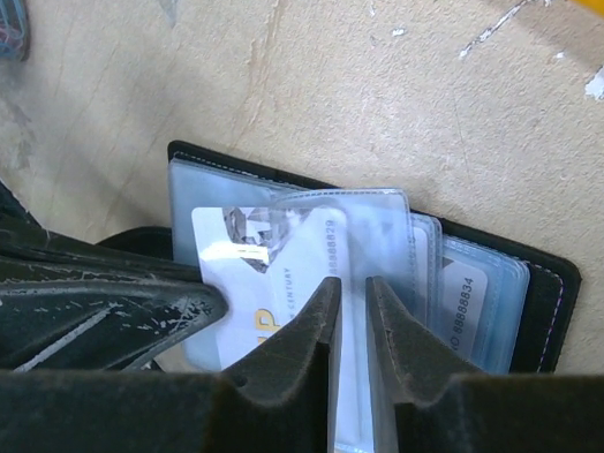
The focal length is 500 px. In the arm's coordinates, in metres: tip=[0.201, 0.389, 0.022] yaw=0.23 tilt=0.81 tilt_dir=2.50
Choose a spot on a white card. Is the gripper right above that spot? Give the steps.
White card: pixel (463, 278)
Going straight down, the gripper lands at: (361, 282)
Gap right in the picture ≈ 0.031 m
Gap up in the picture ≈ 0.008 m
Picture right, in the arm's axes = (cos(yaw), sin(yaw)) = (cos(0.23), sin(0.23)) = (0.974, 0.228)
Picture up, in the arm's axes = (-sin(yaw), cos(yaw)) = (-0.228, 0.974)
Move = gap right × picture right + gap up × picture up = 0.031 × (0.974, 0.228) + 0.008 × (-0.228, 0.974) = (0.028, 0.015) m
Goal = tip + move = (0.201, 0.389) + (0.028, 0.015) = (0.229, 0.404) m
Distance to move = √(0.028² + 0.015²) = 0.032 m
Lined up (within 0.02 m)? 0.032 ≥ 0.02, so no
